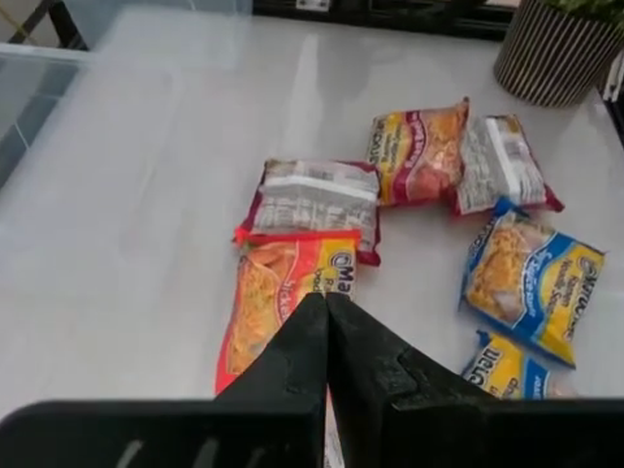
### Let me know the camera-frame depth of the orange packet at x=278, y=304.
0.360m

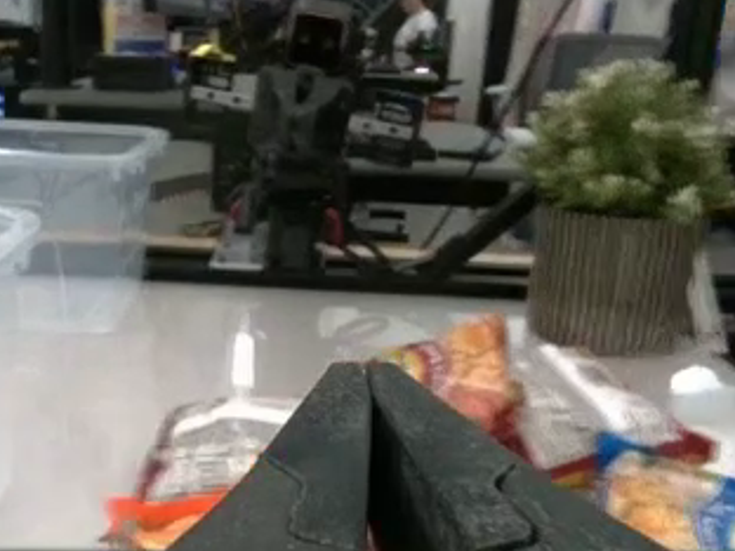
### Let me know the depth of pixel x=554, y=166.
0.634m

